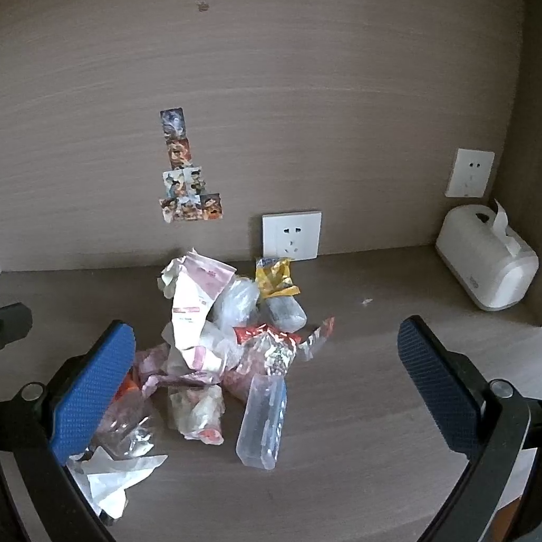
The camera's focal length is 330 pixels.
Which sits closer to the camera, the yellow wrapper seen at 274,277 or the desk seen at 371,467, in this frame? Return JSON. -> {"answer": "desk"}
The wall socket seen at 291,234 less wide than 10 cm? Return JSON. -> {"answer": true}
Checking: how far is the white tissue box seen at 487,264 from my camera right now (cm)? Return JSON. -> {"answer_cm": 37.7}
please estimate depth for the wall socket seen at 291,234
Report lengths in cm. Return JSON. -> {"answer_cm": 47.3}
